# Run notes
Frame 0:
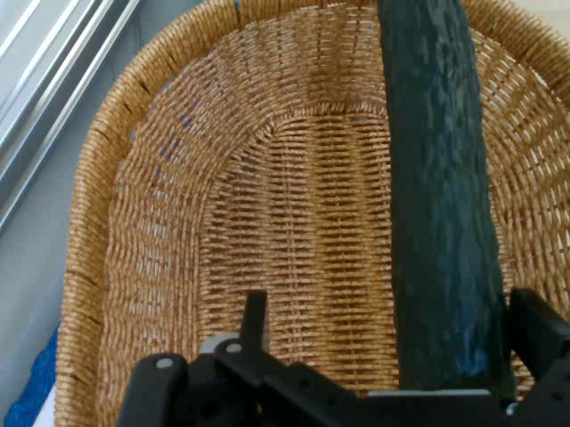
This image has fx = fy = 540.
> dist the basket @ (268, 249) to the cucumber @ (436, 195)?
Somewhere around 15.8 cm.
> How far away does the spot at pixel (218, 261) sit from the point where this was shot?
I'd estimate 30.2 cm.
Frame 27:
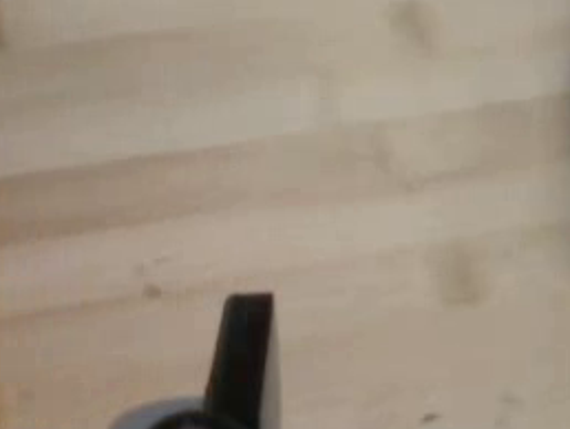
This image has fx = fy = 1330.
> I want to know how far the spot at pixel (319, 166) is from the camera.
That's 46.8 cm.
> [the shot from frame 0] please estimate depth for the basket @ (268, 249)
It's roughly 30.5 cm from the lens.
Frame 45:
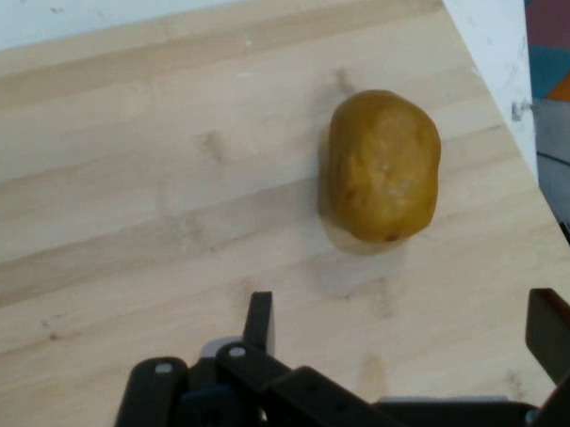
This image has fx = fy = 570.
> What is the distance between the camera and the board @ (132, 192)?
It's about 34.2 cm away.
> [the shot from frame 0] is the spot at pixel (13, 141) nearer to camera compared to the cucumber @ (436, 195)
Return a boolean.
False
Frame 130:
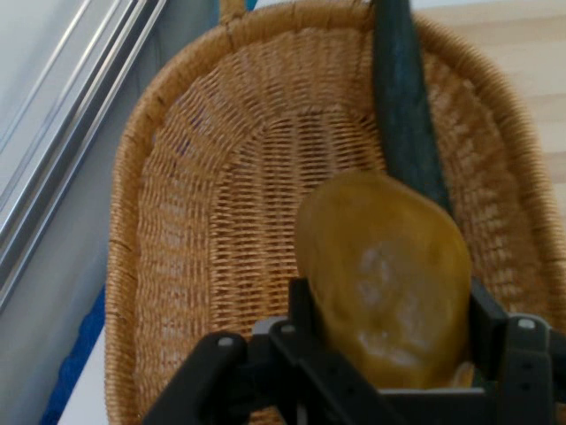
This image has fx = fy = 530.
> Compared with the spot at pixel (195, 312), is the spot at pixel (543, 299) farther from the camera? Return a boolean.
False
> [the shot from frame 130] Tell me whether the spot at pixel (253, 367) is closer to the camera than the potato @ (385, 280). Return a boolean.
True
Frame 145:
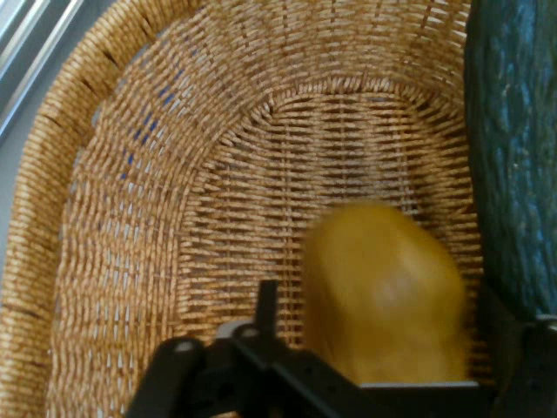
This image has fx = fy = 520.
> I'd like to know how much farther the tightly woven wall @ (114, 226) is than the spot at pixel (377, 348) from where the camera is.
It's 4.9 cm farther away.
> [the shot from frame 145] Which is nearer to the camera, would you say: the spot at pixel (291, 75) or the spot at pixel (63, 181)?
The spot at pixel (63, 181), it seems.
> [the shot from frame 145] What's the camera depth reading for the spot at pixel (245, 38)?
The spot at pixel (245, 38) sits about 25.1 cm away.
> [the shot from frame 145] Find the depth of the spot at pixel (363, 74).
About 26.7 cm from the camera.
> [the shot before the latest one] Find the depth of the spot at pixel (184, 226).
37.5 cm.
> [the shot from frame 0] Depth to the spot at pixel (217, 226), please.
Looks like 31.0 cm.
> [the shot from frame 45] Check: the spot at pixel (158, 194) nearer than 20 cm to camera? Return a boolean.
False
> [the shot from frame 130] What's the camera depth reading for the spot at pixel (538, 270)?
31.6 cm from the camera.
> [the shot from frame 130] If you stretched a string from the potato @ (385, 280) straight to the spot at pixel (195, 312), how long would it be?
Around 22.4 cm, point to point.
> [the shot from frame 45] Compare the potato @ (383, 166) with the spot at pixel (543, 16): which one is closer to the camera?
The potato @ (383, 166) sits closer.
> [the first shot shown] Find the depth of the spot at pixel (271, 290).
The camera is 29.7 cm from the spot at pixel (271, 290).
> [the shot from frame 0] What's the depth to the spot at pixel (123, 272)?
Roughly 26.5 cm.
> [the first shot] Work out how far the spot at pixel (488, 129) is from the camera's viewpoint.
31.7 cm or so.
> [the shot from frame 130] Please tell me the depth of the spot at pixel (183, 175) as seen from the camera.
38.4 cm from the camera.
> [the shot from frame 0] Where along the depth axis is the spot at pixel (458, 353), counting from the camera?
That's 14.9 cm.
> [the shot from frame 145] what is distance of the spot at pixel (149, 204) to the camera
Looks like 24.3 cm.
